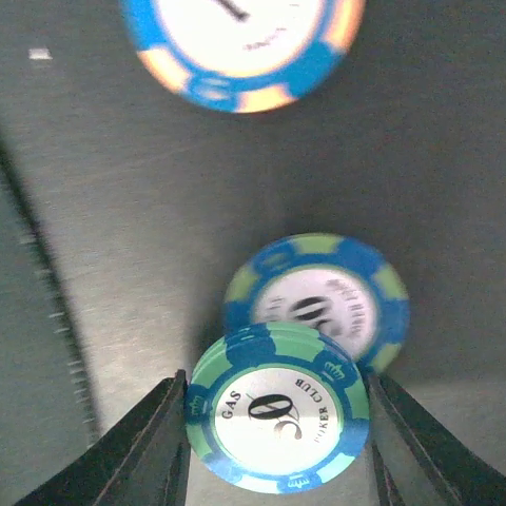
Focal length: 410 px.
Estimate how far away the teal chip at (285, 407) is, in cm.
8.8
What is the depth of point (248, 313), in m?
0.091
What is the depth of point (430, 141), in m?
0.080
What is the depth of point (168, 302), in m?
0.095
